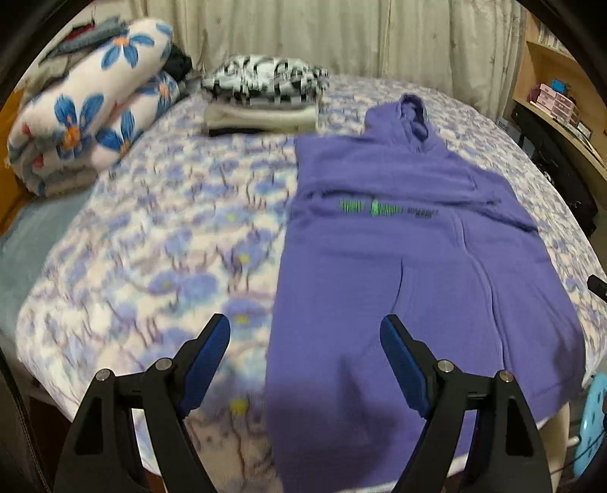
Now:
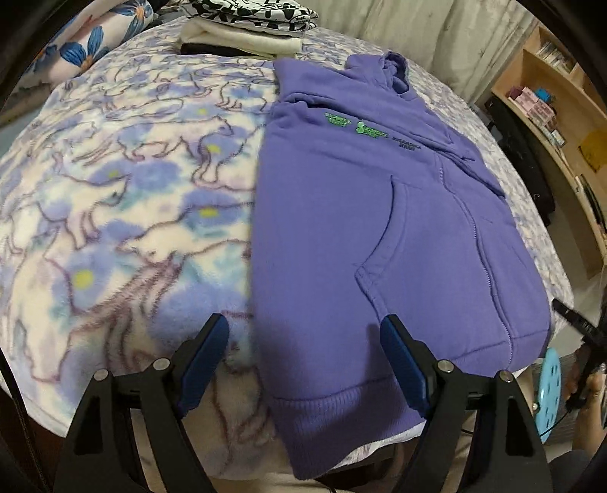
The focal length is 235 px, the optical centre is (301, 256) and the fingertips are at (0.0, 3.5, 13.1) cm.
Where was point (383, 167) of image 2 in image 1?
[395, 252]
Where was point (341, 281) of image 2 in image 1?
[345, 363]
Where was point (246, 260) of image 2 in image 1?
[266, 359]
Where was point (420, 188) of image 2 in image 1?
[433, 265]
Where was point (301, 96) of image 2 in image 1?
[315, 188]
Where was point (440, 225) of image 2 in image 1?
[448, 303]
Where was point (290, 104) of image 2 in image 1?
[305, 201]
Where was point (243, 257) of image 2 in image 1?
[265, 357]
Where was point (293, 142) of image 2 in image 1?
[308, 245]
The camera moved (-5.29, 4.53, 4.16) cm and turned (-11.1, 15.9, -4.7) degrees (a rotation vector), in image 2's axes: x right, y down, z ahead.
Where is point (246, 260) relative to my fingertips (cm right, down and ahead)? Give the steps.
In image 1: (266, 359)
Lens distortion: small
With the camera's turn undone = (266, 359) rotated by (11.1, -15.9, 4.7) degrees = (192, 309)
Parallax in x = 192 - 246 = -54 px
Pixels from centre = 192 - 301 = -109 px
Depth = (focal length * move right - pixels from centre * move ahead) / parallax = (235 * (-5.29) - (-109) * 4.16) / (-54) = (-1243.15 - (-453.44)) / (-54) = -789.71 / (-54) = 14.6 cm
Right of the camera = (x - centre x) * depth / focal length = (246 - 301) * 14.6 / 235 = -3.4 cm
Down from the camera = (y - centre y) * depth / focal length = (260 - 256) * 14.6 / 235 = 0.2 cm
Offset = (right, down, depth) - fingertips = (-3.4, 0.2, 14.6) - (0.0, 3.5, 13.1) = (-3.4, -3.3, 1.5) cm
If I closed now, would that point be between the fingertips? no
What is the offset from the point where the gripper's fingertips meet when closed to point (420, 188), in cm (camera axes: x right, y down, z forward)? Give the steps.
In image 1: (433, 265)
Lens distortion: large, but it mostly cancels out here
With the camera's turn undone = (433, 265) rotated by (11.1, -15.9, 4.7) degrees = (358, 228)
Parallax in x = 358 - 420 = -62 px
Pixels from centre = 358 - 301 = 57 px
Depth = (focal length * move right - pixels from centre * move ahead) / parallax = (235 * (-5.29) - 57 * 4.16) / (-62) = (-1243.15 - 237.12) / (-62) = -1480.27 / (-62) = 23.9 cm
Right of the camera: about 13.8 cm
Down from the camera: about -7.9 cm
Offset = (right, down, depth) - fingertips = (13.8, -7.9, 23.9) - (0.0, 3.5, 13.1) = (13.8, -11.4, 10.8) cm
If I closed now, would that point be between the fingertips? no
